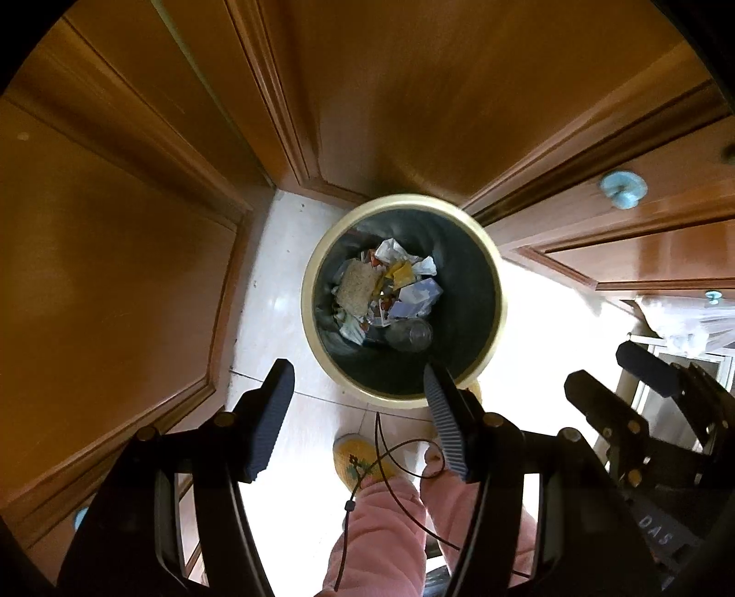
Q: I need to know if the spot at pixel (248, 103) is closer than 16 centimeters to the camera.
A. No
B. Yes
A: A
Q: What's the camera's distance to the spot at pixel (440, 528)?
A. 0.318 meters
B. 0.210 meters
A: A
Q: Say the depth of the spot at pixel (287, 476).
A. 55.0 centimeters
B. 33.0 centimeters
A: A
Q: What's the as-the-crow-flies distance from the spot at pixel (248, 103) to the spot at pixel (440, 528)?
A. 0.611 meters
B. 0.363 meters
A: A
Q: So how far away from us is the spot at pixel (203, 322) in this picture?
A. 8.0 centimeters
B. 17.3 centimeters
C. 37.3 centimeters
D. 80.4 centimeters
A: C
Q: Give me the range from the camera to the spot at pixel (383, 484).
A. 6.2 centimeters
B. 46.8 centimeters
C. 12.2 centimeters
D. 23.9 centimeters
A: B
